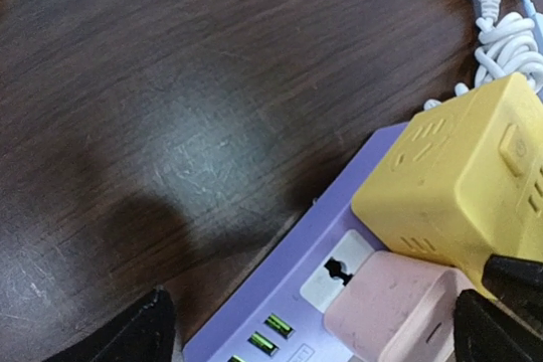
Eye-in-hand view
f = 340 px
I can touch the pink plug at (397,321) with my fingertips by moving 26 mm to the right, 2 mm down and 3 mm back.
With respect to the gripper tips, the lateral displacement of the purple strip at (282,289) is 12 mm to the left.
